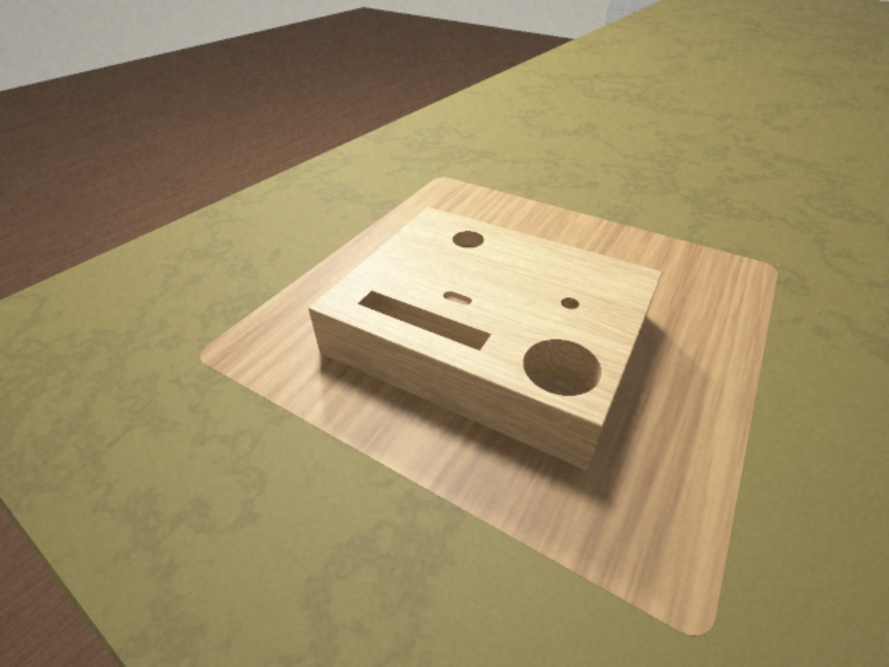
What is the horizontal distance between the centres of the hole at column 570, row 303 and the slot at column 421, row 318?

about 9.4 cm

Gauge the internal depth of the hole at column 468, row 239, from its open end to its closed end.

about 1.3 cm

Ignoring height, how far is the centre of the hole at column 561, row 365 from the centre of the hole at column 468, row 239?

about 13.7 cm

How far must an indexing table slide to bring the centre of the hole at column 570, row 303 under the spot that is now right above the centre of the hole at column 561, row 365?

about 5.6 cm

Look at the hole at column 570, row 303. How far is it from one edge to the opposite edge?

about 1.2 cm

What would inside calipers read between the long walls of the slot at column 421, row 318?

about 1.6 cm

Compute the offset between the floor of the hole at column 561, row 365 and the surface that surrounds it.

about 3.3 cm

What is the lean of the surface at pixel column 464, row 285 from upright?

about 90 degrees

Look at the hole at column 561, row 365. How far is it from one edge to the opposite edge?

about 4.3 cm

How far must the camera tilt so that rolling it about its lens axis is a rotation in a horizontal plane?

about 47 degrees

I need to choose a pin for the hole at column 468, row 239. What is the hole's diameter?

about 2.4 cm

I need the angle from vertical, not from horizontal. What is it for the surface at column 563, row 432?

about 0 degrees

